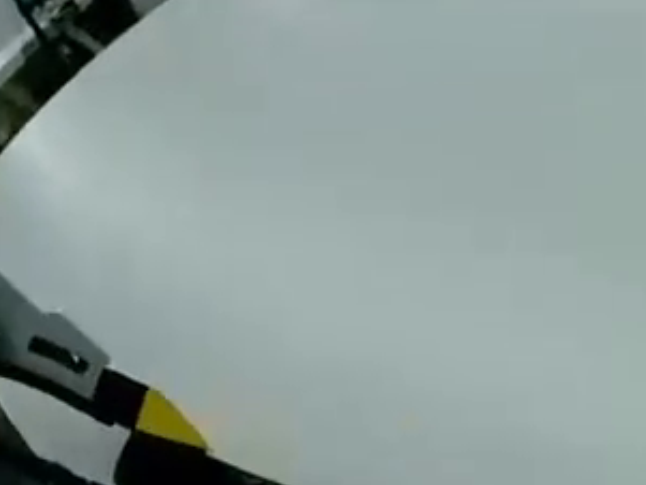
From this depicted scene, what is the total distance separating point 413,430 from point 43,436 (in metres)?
0.242

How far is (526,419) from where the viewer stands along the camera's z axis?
168mm

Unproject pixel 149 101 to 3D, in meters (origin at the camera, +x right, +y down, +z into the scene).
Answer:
(-0.203, -0.168, 0.488)

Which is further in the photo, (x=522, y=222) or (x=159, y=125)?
(x=159, y=125)

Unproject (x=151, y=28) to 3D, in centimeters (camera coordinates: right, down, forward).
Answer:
(-30.9, -39.1, 71.4)

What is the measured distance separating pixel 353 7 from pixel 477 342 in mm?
425

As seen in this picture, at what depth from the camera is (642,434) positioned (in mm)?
144

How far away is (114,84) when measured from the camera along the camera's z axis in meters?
0.585

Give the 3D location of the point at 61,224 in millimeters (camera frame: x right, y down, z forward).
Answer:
(-258, -24, 395)

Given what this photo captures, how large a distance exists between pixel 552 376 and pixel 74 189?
0.456 m

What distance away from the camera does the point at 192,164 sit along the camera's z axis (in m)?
0.366

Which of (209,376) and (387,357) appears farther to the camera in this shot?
(209,376)

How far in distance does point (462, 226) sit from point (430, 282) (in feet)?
0.130

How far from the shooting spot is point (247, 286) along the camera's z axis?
264 millimetres

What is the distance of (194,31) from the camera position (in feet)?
1.976

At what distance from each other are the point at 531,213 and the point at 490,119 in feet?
0.294

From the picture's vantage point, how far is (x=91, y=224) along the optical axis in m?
0.370

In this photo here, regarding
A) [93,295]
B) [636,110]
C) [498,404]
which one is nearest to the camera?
[498,404]

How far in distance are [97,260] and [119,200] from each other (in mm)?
66

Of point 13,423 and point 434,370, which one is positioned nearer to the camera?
point 434,370

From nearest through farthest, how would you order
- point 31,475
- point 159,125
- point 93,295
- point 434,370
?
point 31,475 < point 434,370 < point 93,295 < point 159,125

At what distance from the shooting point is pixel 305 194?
0.296 meters

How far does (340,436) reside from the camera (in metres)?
0.191
